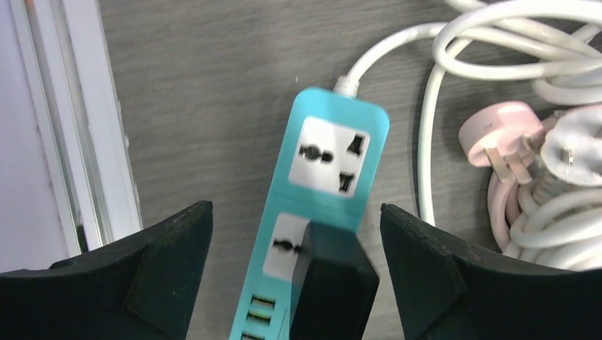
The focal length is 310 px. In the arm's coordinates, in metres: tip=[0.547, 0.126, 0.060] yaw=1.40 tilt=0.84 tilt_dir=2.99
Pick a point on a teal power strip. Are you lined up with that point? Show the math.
Teal power strip: pixel (329, 206)
Going straight down, the gripper lands at: (296, 207)
Error right in the image ≈ 0.016 m
Error up in the image ≈ 0.001 m
Image right, in the arm's axes = (cos(yaw), sin(yaw)) = (cos(1.40), sin(1.40)) = (0.170, 0.985)
Image up, in the arm's axes = (-sin(yaw), cos(yaw)) = (-0.985, 0.170)
Move = error right * image right + error up * image up = 0.016 * (0.170, 0.985) + 0.001 * (-0.985, 0.170) = (0.002, 0.016) m
Target = tip + move = (0.547, 0.126) + (0.002, 0.016) = (0.549, 0.142) m
Distance to move = sqrt(0.002^2 + 0.016^2) = 0.016 m
Lined up (within 0.02 m)? 0.016 < 0.02, so yes
